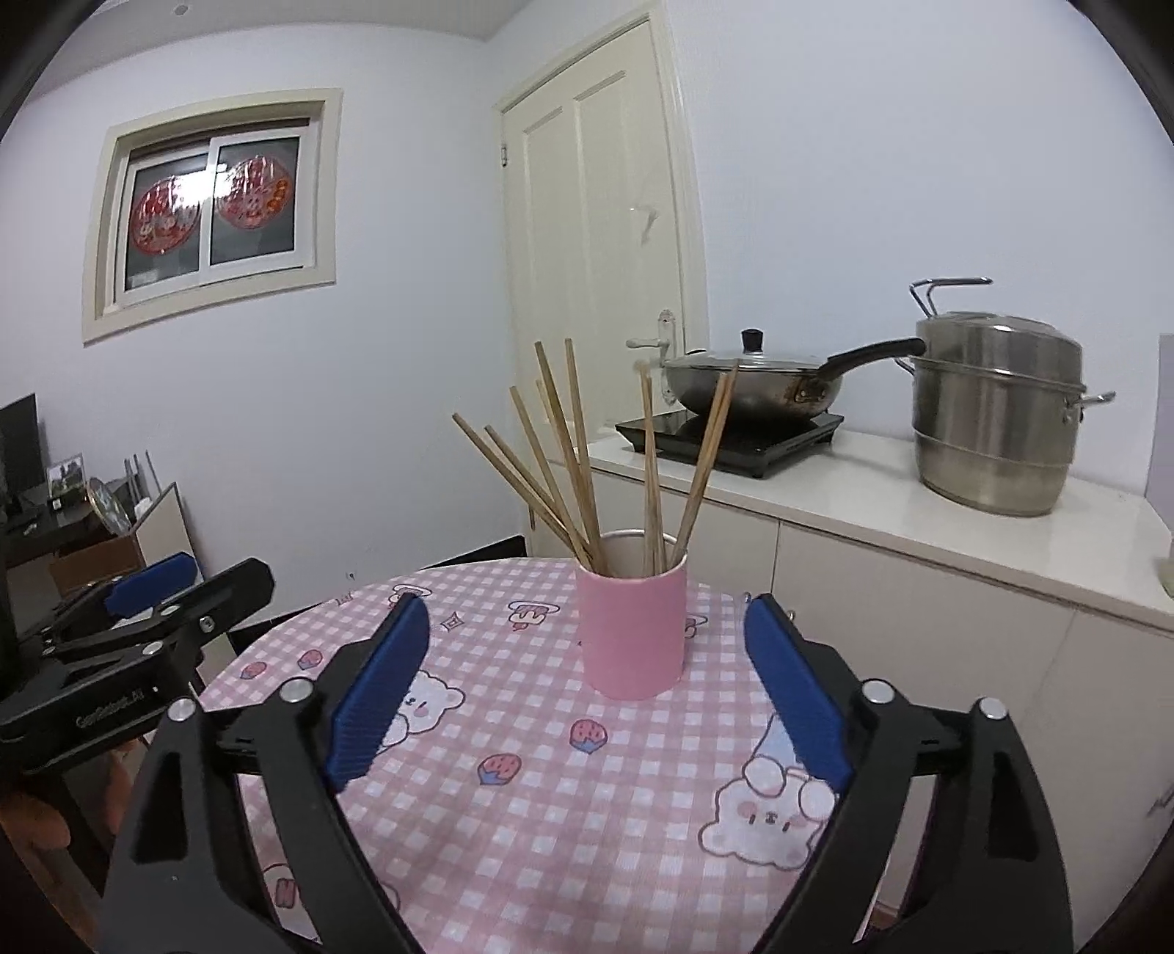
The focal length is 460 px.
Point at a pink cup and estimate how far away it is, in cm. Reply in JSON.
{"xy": [629, 614], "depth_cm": 28.7}
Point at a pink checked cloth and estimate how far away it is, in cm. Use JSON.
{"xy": [532, 813], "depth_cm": 21.5}
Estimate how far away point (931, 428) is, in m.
0.462
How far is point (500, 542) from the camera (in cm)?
195.6
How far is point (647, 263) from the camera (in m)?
1.132
